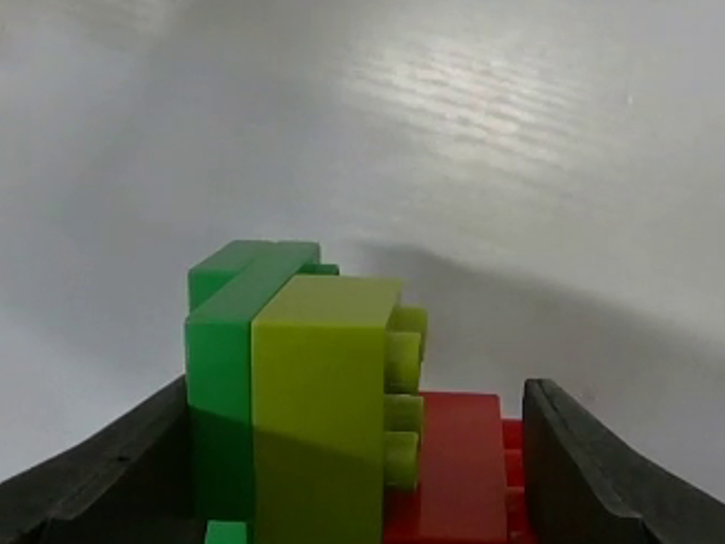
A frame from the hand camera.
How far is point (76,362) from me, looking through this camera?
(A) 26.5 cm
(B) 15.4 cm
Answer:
A
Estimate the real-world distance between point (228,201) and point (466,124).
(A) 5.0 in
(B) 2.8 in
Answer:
B
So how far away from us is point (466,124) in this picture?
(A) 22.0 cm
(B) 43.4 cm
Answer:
A
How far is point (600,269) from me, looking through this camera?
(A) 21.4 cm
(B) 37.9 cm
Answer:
A
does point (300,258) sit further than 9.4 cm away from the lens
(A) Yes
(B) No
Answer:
A
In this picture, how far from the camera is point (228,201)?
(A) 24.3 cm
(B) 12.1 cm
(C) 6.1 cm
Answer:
A
